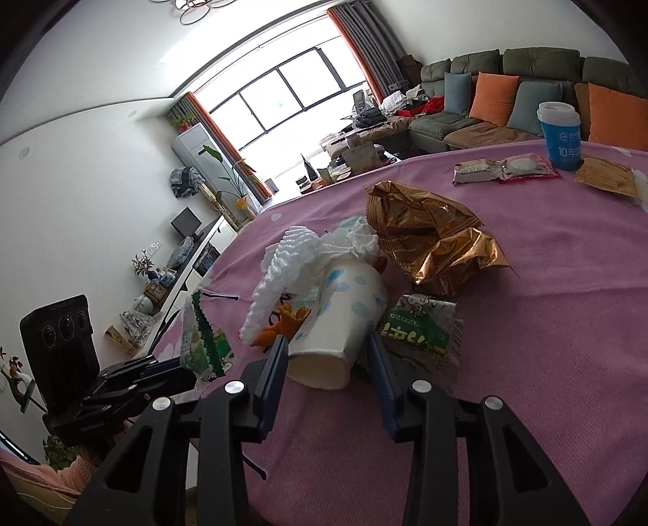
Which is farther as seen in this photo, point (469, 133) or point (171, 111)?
point (171, 111)

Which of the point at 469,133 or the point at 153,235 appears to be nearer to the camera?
the point at 469,133

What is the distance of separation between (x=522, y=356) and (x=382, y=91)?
368.7cm

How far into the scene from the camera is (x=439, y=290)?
137mm

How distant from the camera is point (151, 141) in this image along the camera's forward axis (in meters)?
2.29

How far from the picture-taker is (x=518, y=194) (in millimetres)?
178

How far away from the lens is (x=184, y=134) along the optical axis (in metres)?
2.53

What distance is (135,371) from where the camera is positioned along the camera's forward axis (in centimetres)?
18.2

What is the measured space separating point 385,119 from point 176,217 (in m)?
2.55

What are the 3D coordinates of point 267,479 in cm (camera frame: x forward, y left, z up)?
(12.3, 4.0, -13.3)

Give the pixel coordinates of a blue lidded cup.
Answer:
[561,133]

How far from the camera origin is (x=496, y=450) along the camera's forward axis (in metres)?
0.04

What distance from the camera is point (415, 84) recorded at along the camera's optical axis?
2.26m

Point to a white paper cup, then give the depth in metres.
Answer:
[344, 323], 0.121 metres

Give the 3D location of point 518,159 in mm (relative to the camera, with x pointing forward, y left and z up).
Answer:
(203, -227, 144)

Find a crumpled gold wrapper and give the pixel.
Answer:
[429, 238]

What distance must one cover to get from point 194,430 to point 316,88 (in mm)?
5068

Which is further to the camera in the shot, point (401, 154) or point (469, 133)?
point (401, 154)

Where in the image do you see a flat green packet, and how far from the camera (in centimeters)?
(420, 327), 11.6 centimeters

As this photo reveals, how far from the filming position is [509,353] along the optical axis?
105 millimetres

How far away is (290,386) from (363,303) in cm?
8.8
